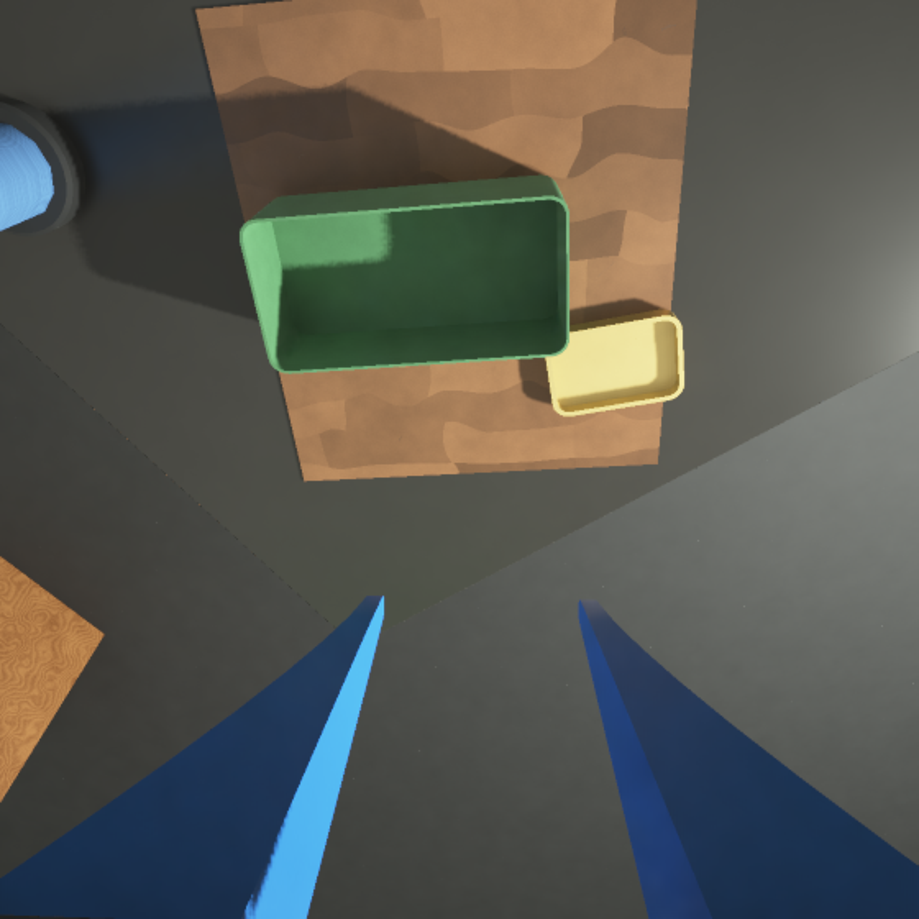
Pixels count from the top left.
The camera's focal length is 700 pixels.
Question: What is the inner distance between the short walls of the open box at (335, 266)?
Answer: 0.210 meters

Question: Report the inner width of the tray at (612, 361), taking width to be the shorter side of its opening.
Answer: 0.066 meters

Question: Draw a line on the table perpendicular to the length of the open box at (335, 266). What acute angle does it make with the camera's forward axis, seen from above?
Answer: 5 deg

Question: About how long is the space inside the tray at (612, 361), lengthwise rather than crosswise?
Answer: 0.099 meters

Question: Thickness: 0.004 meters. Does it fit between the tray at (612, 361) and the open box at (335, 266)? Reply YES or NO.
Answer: YES

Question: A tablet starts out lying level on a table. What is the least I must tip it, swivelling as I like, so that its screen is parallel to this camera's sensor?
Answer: 32 deg

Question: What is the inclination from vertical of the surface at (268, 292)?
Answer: 0 deg

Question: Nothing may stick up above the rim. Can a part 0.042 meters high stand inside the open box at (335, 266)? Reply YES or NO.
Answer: YES

